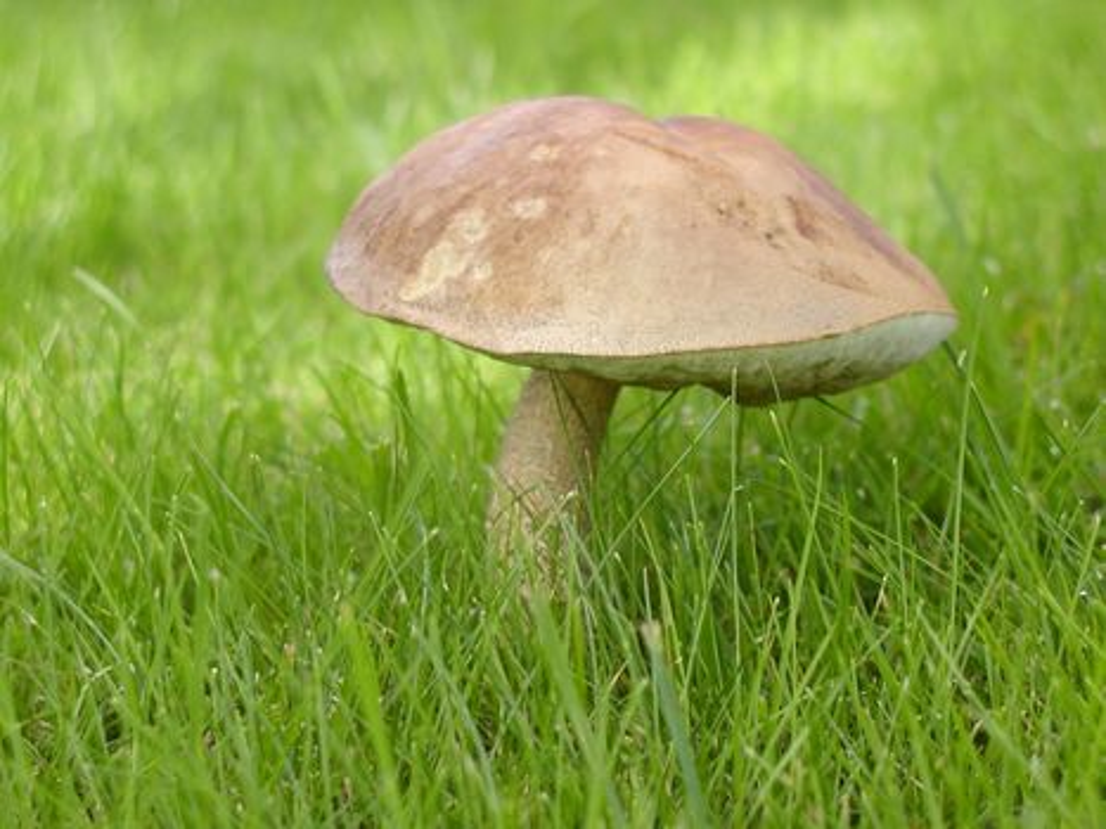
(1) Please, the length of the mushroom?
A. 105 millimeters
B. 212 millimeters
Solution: A
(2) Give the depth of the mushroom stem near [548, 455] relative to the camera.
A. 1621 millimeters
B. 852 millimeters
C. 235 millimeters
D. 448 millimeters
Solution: D
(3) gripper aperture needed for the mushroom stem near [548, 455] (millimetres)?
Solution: 18 millimeters
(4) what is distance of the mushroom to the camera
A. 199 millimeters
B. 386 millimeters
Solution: B
